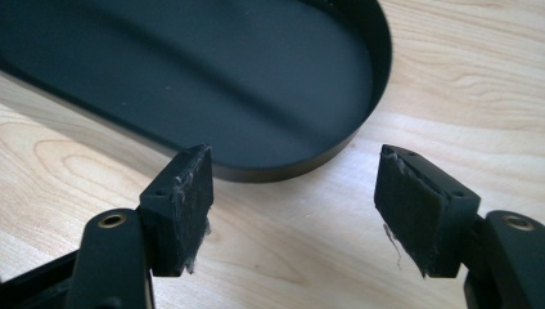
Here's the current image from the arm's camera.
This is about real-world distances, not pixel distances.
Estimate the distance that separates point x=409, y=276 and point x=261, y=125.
11.2 centimetres

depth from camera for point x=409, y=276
14.0 centimetres

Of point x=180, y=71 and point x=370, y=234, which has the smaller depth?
Point x=370, y=234

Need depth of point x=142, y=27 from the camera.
19.3 centimetres

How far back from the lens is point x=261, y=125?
16.5 centimetres

